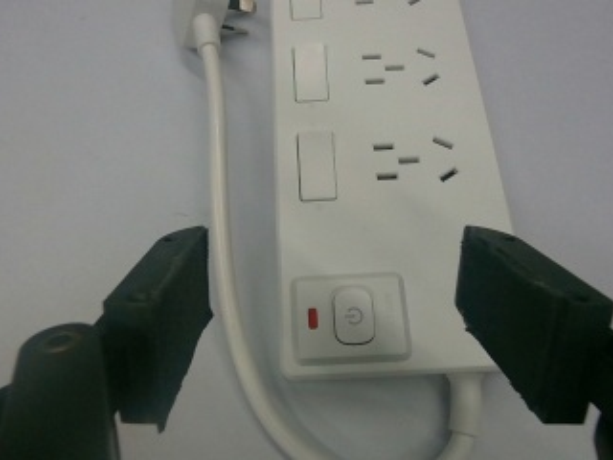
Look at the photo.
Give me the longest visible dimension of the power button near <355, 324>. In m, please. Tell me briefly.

Maybe 0.018 metres.

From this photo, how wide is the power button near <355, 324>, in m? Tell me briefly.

Close to 0.013 metres.

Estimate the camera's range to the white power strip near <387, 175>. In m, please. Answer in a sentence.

Its depth is about 0.157 metres.

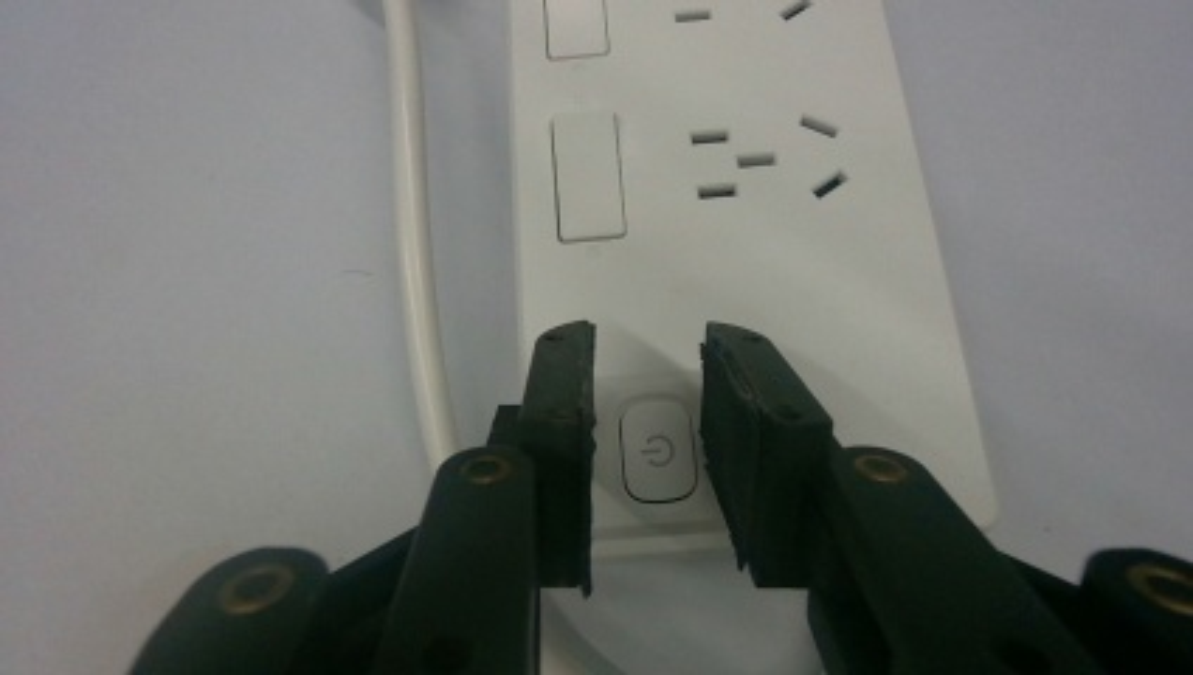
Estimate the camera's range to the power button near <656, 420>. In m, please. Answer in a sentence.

Its depth is about 0.113 metres.

